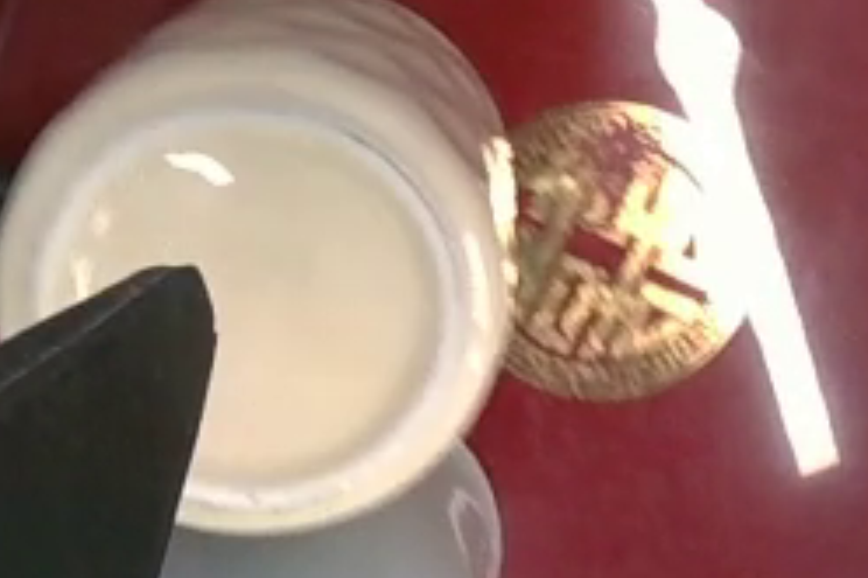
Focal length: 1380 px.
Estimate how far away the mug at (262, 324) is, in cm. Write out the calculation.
True size: about 8.3 cm
Edges: (115, 67), (368, 507)
Size in the image = sqrt((368 - 115)^2 + (507 - 67)^2) = 508 px
Distance = focal length * true size / size in the image = 1380 * 8.3 / 508 = 22.5 cm
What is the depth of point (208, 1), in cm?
27.8
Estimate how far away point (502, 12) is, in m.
0.302
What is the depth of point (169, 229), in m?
0.214
